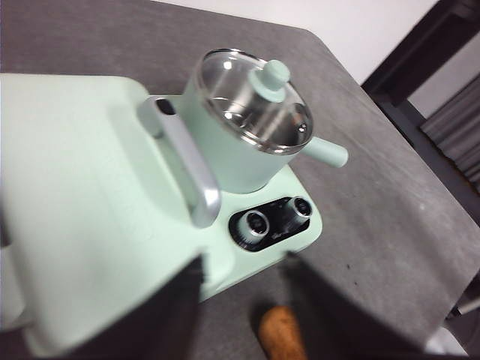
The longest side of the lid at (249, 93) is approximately 15 centimeters.
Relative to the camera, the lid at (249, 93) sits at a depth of 39 centimeters.
